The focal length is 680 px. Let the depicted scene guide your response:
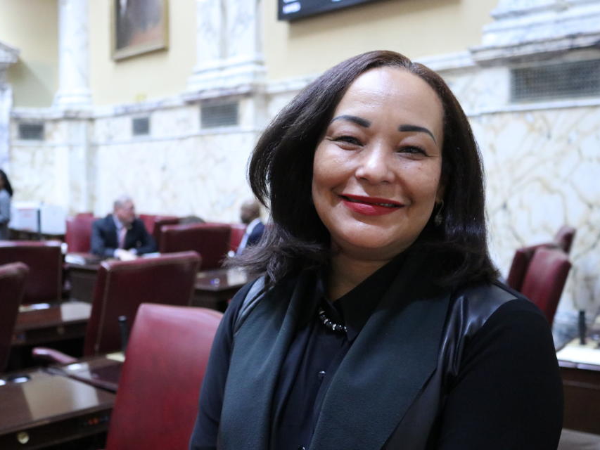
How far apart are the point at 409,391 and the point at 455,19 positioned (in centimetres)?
559

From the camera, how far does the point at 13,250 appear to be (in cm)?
387

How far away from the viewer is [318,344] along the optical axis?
49.7 inches

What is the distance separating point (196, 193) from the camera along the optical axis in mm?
8543

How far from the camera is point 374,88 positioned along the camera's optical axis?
1.20m

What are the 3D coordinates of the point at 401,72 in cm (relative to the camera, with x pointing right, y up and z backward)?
(18, 27, -121)

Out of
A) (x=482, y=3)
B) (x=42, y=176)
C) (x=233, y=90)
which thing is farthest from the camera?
(x=42, y=176)

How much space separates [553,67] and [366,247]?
167 inches

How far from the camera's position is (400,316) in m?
1.16

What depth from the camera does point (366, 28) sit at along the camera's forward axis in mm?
6818

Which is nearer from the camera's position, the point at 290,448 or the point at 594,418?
the point at 290,448

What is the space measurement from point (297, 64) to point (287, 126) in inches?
253

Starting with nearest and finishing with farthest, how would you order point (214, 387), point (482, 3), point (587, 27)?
point (214, 387) < point (587, 27) < point (482, 3)

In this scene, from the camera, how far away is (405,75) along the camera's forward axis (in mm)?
1205

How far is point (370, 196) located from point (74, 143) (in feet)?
33.2

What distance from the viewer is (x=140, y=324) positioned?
2032 millimetres

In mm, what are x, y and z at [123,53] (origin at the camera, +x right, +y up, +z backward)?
(-2588, 2511, -9915)

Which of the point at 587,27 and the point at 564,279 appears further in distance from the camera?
the point at 587,27

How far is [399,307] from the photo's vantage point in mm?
1172

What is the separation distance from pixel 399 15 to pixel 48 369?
5.16m

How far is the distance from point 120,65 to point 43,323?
7747 mm

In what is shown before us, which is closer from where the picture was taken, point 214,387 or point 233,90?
point 214,387

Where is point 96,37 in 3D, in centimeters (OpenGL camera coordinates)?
(-320, 294, -1060)
